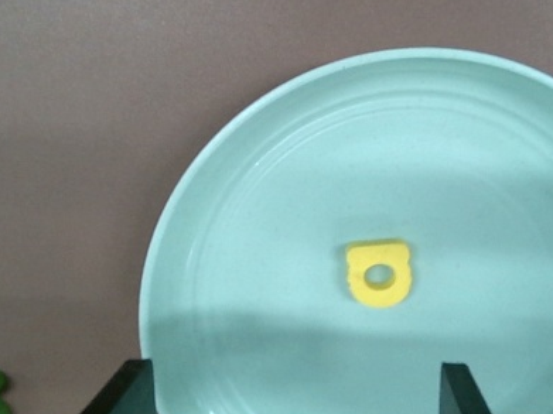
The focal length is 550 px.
Relative to the camera, the spot at [85, 352] sits at a depth of 0.235 metres.
Between the spot at [508, 123] and the spot at [238, 353], the more distant from the lens is the spot at [238, 353].
Comparing the spot at [65, 34] and the spot at [437, 74], the smaller distance from the camera belongs to the spot at [437, 74].
